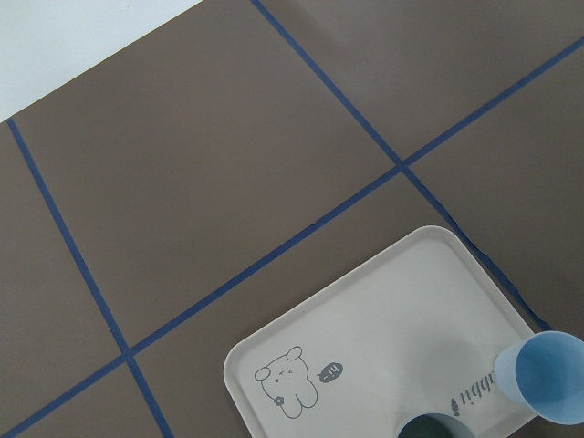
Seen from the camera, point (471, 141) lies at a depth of 53.5 centimetres.
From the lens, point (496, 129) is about 53.6 centimetres away.
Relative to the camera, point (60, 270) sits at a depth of 53.3 centimetres.
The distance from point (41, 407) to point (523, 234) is 58.8 centimetres.
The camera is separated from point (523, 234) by 49.1 centimetres.
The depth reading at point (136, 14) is 78.9 centimetres.
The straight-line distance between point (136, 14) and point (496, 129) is 66.2 centimetres.
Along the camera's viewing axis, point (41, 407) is 48.2 centimetres out.
